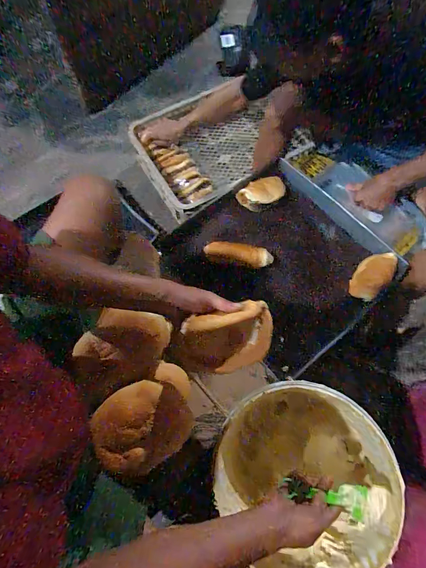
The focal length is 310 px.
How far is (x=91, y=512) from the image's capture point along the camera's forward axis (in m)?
0.444

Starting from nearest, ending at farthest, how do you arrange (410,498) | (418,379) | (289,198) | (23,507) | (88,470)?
(23,507) → (88,470) → (410,498) → (418,379) → (289,198)

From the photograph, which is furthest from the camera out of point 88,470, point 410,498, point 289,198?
point 289,198

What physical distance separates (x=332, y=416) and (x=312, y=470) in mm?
113

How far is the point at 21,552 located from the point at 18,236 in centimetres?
40.9

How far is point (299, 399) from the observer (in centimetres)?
67.8

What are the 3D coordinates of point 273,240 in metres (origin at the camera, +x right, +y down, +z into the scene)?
(0.173, -0.125, 0.894)

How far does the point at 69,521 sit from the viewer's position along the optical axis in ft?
1.411

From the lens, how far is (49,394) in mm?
505

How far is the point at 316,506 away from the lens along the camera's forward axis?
18.41 inches

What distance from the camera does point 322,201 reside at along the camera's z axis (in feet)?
2.785

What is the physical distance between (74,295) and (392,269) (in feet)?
2.323

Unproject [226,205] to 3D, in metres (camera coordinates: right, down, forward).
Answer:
(0.039, -0.222, 0.876)

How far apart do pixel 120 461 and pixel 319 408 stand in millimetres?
406

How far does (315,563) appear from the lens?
536 millimetres

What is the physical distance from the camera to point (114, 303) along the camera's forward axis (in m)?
0.498

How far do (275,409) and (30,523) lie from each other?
47.2cm

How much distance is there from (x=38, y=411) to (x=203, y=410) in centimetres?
29.4

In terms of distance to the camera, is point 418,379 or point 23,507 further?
point 418,379

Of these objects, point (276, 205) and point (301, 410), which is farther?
point (276, 205)

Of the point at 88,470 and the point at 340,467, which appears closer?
the point at 88,470

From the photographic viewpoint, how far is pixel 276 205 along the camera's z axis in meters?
0.893

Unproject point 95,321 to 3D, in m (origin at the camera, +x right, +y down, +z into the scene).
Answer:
(-0.206, 0.066, 0.544)
